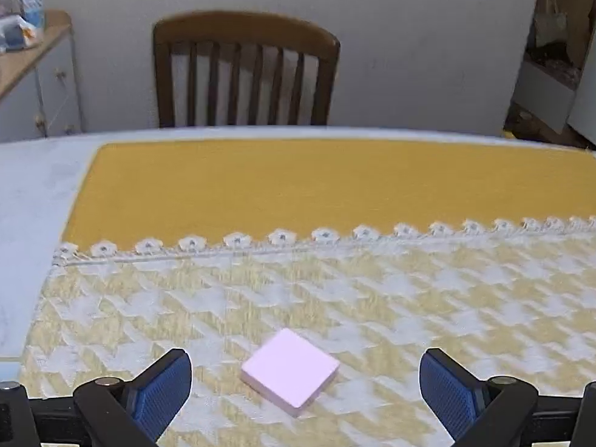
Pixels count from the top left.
[request] From this vantage point, how far off is the pink block near [291, 373] (millimeters)? Digits only.
[reply] 249
[request] Does a 100 mm opening suffice to grasp the pink block near [291, 373] across its width?
[reply] yes
[request] please estimate depth for the yellow houndstooth cloth near [432, 293]
Give it in millimeters. Digits only.
[reply] 326
